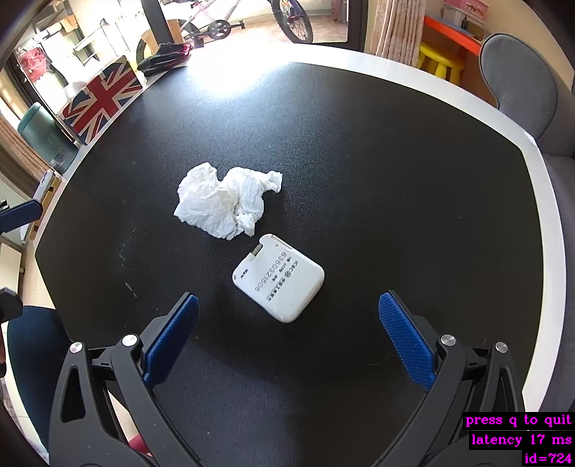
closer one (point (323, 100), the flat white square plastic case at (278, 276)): flat white square plastic case at (278, 276)
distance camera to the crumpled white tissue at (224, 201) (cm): 13.2
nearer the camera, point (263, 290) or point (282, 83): point (263, 290)
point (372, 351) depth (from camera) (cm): 11.2
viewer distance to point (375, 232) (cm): 14.1
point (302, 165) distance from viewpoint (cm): 16.9
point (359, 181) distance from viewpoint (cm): 15.8
